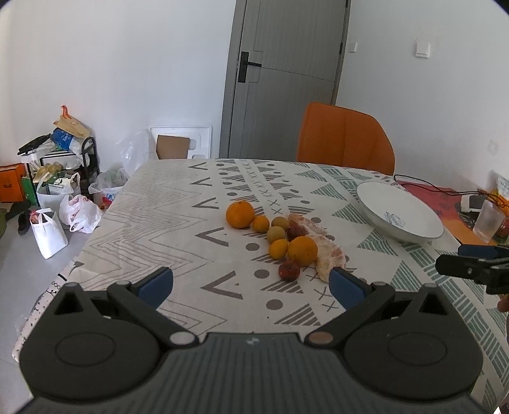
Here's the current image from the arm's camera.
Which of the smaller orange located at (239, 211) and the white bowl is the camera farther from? The white bowl, by depth.
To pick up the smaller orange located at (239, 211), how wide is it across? I'd estimate 0.04 m.
